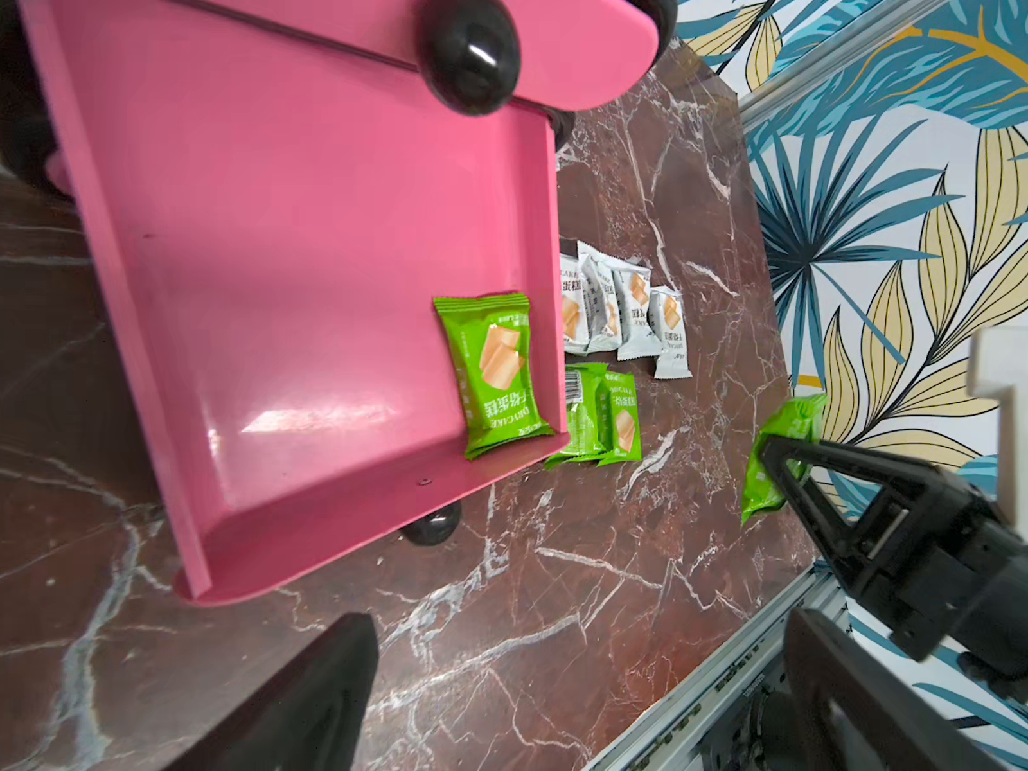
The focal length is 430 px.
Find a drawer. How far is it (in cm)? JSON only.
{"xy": [263, 266], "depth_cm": 16.2}
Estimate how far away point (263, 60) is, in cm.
15.4
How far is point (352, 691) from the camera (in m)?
0.086
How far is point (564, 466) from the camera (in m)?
0.325
